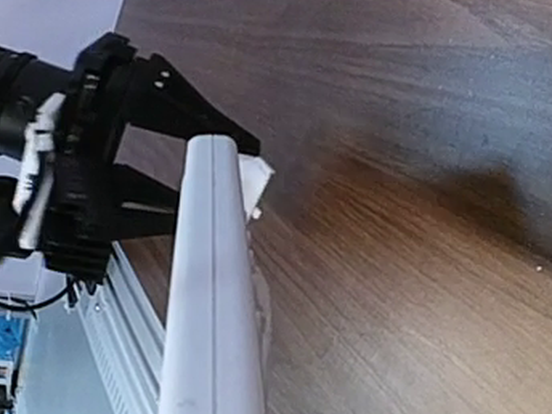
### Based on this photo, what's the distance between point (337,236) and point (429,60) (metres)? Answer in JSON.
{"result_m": 0.099}

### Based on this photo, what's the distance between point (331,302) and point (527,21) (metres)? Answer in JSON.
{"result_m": 0.162}

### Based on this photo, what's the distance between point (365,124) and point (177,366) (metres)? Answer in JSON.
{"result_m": 0.209}

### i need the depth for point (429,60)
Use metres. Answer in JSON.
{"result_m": 0.240}

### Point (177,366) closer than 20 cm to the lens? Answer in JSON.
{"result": true}

